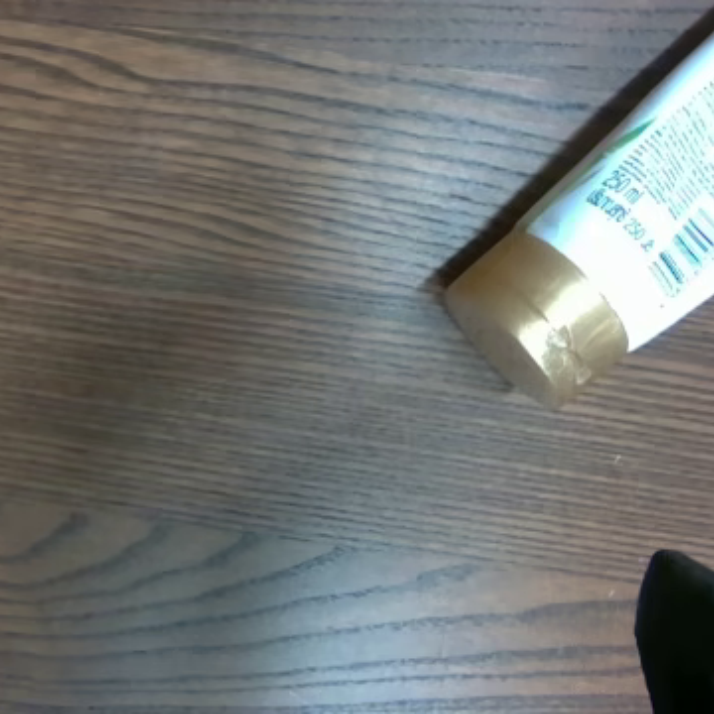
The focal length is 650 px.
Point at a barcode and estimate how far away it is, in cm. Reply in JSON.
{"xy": [701, 238], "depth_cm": 17.0}
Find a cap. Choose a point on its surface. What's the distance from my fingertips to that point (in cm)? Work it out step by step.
Where the fingertips would meet: pixel (286, 586), depth ~ 9.5 cm
Cap: pixel (530, 308), depth ~ 17.2 cm
Ahead = object depth - fingertip depth = 17.2 - 9.5 = 7.7 cm
Right of the fingertips ~ 6.5 cm
Down from the fingertips ~ -4.7 cm
Distance = sqrt(ahead**2 + right**2 + down**2) = sqrt(7.7**2 + 6.5**2 + (-4.7)**2) = 11.1 cm
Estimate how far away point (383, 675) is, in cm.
24.0
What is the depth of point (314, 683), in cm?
24.1
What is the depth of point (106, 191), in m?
0.213
